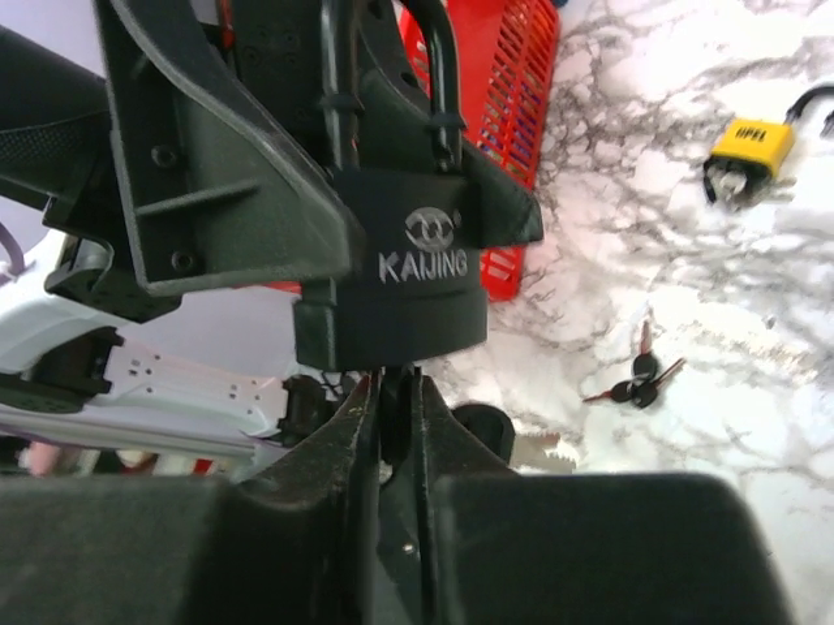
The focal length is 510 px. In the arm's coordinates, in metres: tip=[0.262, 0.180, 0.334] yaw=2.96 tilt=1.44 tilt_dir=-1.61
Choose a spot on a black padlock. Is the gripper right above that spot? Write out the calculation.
Black padlock: at (412, 306)
Going straight down, the gripper lands at: (769, 495)
Gap right in the image ≈ 0.026 m (measured in the arm's xy plane; from this camera angle, the point appears left of the landing spot)
Gap up in the image ≈ 0.008 m
Image right, in the arm's axes = (cos(yaw), sin(yaw)) = (cos(2.96), sin(2.96)) = (-0.984, 0.181)
Image up, in the arm's axes = (-sin(yaw), cos(yaw)) = (-0.181, -0.984)
Move = gap right × image right + gap up × image up = 0.026 × (-0.984, 0.181) + 0.008 × (-0.181, -0.984) = (-0.027, -0.003) m
New position = tip + move = (0.262, 0.180) + (-0.027, -0.003) = (0.235, 0.177) m
Distance to move = √((-0.027)² + (-0.003)²) = 0.027 m
Lined up (within 0.02 m)? 0.027 ≥ 0.02, so no
